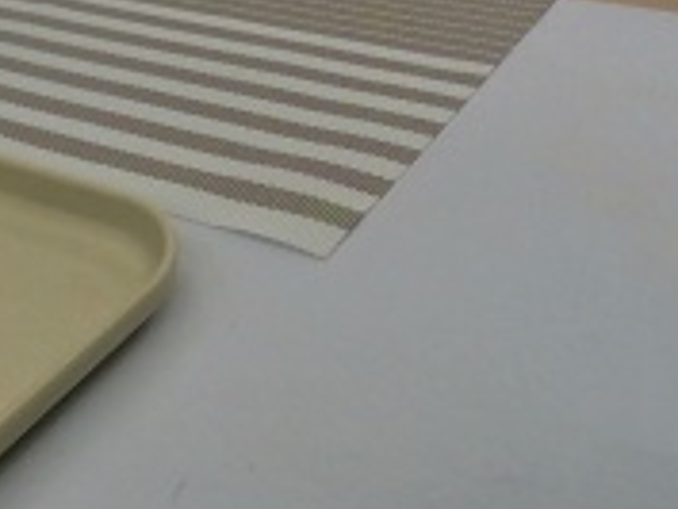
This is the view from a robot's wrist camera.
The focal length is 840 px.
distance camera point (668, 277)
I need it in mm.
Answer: roughly 232 mm
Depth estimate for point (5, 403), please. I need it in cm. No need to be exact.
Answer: roughly 17 cm
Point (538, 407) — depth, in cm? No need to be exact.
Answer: roughly 19 cm
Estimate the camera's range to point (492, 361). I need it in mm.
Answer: roughly 204 mm
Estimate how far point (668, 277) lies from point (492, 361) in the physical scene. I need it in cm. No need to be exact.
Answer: roughly 6 cm
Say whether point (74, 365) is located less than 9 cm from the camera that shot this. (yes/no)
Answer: no
